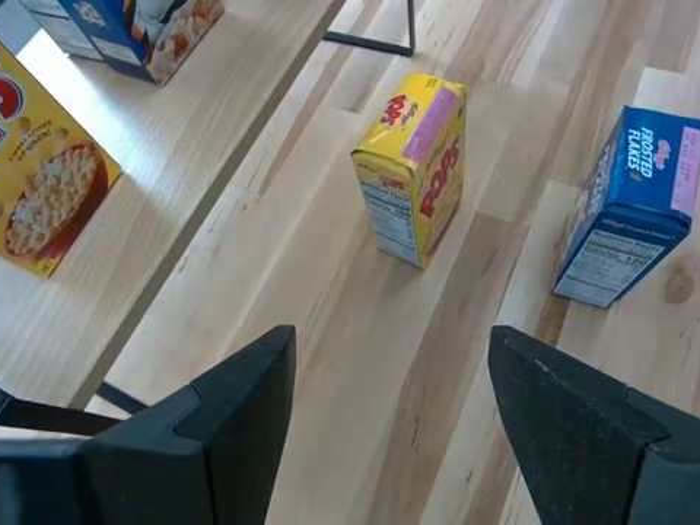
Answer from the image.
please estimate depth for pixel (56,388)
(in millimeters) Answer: 214 mm
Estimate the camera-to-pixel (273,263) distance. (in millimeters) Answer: 393 mm
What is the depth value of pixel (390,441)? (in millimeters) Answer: 320 mm
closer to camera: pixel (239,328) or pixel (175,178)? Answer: pixel (175,178)
